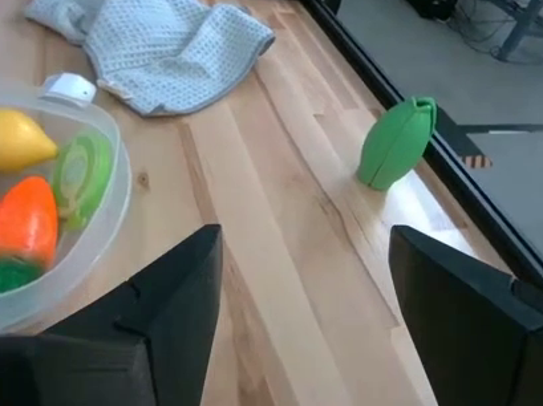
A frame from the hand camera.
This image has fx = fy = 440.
axial distance tip to the orange carrot (centimeters) ... 10.3
the orange carrot horizontal offset from tool tip (centimeters; positive means right) ... -14.6
the yellow lemon at (3, 142) left or right of hand ... left
